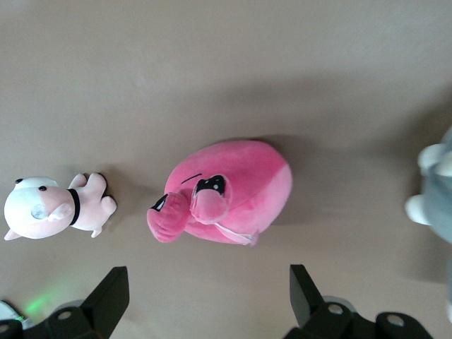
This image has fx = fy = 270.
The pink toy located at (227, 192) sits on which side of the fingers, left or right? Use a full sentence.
In the photo, the pink toy located at (227, 192) is found to the right of the gripper.
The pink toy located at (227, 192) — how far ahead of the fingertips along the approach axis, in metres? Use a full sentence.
In the gripper's forward direction, the gap from the tips to the pink toy located at (227, 192) measures 0.123 m.
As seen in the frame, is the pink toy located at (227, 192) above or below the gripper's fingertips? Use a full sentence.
The pink toy located at (227, 192) appears above the gripper's fingertips in the frame.
